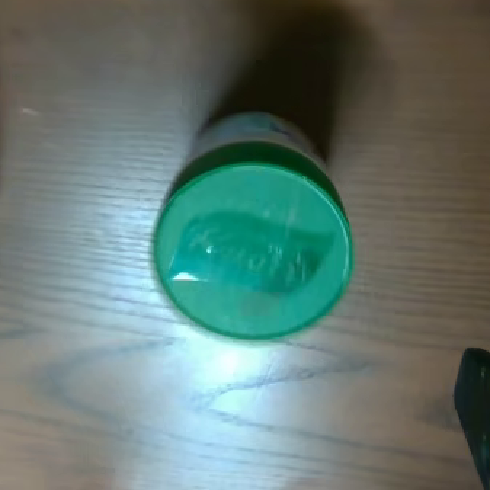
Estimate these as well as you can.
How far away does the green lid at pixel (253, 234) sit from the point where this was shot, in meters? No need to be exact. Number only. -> 0.15
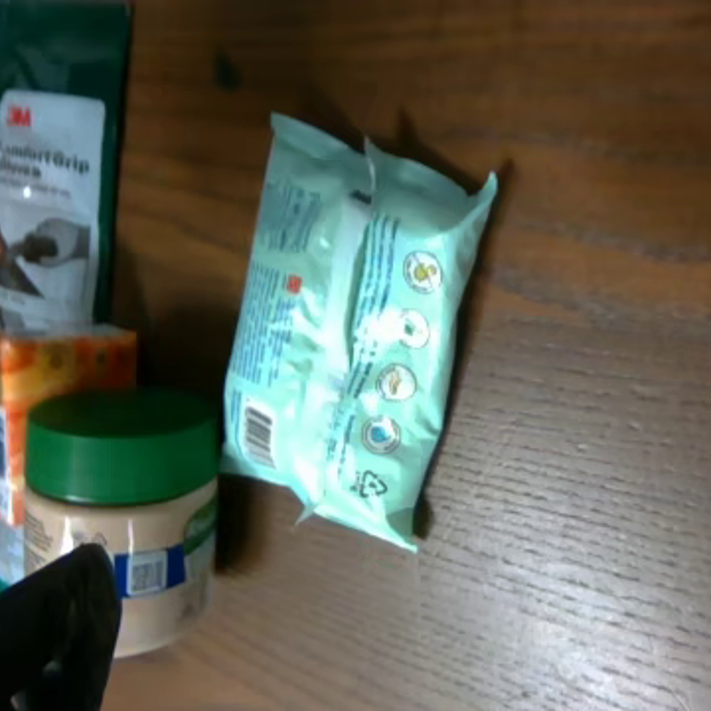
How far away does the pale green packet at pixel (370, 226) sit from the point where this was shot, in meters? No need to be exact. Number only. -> 0.19
